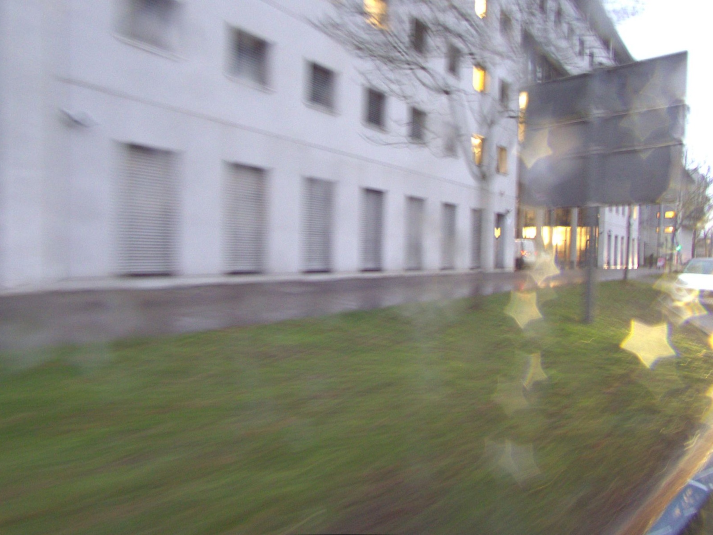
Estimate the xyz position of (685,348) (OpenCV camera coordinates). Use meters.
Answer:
(4.81, 1.14, 6.60)

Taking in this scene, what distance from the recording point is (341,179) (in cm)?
1473

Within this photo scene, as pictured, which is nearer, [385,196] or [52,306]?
[52,306]

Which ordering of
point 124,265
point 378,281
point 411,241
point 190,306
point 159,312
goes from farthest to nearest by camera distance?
point 411,241
point 378,281
point 124,265
point 190,306
point 159,312

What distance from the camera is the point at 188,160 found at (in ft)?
35.2

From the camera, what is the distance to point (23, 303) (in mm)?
7506

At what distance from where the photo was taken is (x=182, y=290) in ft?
31.9

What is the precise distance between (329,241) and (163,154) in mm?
5910

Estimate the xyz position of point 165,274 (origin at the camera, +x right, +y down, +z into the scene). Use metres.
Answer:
(-4.52, 0.17, 10.40)

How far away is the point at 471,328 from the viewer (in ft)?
22.3

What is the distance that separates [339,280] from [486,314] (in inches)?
261

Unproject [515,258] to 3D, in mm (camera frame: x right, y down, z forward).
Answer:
(9053, -518, 25495)

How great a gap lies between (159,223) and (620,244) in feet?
152

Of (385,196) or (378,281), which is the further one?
(385,196)

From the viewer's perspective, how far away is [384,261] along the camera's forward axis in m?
16.7

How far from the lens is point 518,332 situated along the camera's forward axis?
6604 millimetres

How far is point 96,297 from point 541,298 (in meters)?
9.83

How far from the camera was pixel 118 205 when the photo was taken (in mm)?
9790

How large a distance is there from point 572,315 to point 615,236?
40089 millimetres

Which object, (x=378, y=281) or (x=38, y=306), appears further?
(x=378, y=281)

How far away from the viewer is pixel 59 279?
29.0ft

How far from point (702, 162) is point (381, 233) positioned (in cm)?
2184

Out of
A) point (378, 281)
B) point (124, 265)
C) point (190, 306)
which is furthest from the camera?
point (378, 281)
